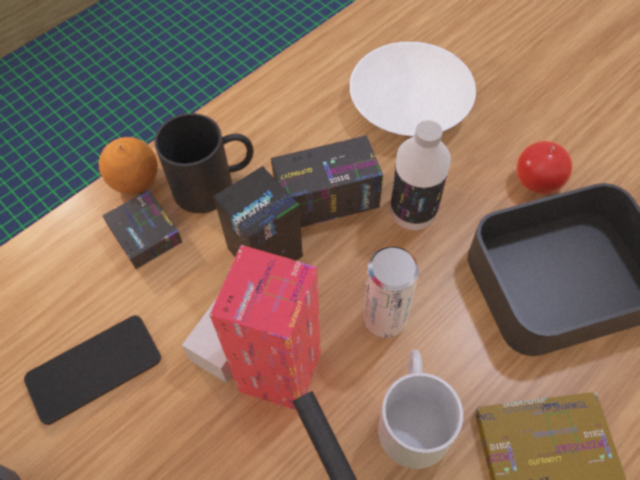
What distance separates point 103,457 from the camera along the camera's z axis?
73.1 cm

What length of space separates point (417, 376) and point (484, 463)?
0.420ft

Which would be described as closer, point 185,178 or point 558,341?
point 558,341

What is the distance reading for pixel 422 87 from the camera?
39.06 inches

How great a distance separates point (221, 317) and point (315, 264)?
0.935ft

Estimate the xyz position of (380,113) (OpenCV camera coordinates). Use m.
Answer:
(0.088, -0.184, 0.967)

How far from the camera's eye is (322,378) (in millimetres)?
772

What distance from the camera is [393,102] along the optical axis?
0.978 metres

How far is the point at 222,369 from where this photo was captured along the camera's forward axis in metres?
0.735

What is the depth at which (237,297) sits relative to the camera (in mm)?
586

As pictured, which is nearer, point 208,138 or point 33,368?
point 33,368

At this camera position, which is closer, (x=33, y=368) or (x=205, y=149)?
(x=33, y=368)

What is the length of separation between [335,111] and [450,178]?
198 millimetres

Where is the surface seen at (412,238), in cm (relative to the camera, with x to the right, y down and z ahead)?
(12.0, -0.2, 86.5)

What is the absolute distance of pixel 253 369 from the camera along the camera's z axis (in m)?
0.673

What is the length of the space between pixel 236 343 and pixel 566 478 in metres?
0.374

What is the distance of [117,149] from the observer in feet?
2.819
